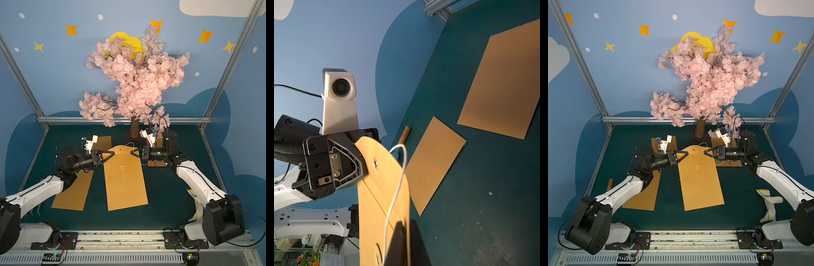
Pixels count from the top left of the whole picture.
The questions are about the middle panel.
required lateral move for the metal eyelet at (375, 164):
left
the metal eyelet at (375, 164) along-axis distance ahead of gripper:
65 millimetres
